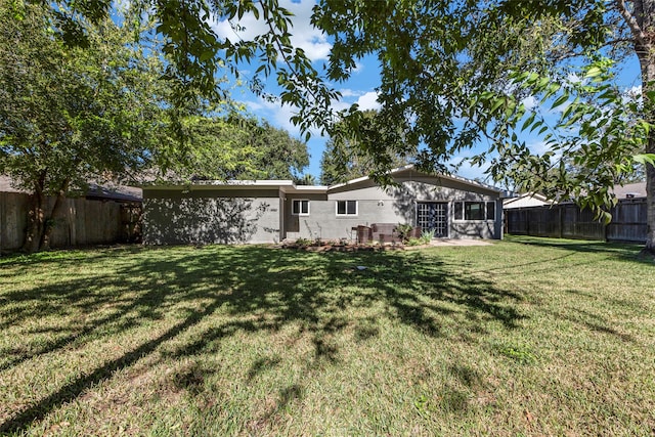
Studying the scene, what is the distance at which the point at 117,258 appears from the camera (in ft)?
27.4

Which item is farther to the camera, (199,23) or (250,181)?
(250,181)

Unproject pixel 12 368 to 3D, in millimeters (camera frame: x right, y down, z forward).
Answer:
(-2684, 1283, 2484)

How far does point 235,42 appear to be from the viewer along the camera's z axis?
7.77 ft

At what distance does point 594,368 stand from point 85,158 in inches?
423

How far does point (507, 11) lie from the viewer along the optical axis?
8.86 ft

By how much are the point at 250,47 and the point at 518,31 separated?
3620 millimetres

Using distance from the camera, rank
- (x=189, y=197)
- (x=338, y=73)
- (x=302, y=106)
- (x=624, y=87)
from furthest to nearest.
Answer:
(x=189, y=197)
(x=624, y=87)
(x=338, y=73)
(x=302, y=106)

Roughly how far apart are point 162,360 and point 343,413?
173 cm

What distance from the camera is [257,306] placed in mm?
4137

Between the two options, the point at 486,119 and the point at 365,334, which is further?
the point at 365,334

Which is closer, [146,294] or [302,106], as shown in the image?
[302,106]

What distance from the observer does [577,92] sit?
1348 millimetres

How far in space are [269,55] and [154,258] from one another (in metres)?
7.96

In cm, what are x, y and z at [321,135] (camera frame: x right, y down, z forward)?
(-6, -88, 308)

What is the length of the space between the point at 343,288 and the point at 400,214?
417 inches

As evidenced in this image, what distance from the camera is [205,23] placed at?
2453mm

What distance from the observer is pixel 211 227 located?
12891 mm

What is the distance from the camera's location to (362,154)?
143 inches

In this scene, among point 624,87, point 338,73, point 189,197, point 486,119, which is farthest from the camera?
point 189,197

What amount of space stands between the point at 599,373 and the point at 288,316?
305 cm

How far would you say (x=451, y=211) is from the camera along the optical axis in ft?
49.4

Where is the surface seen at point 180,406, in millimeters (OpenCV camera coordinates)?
(-1022, 1310, 2027)
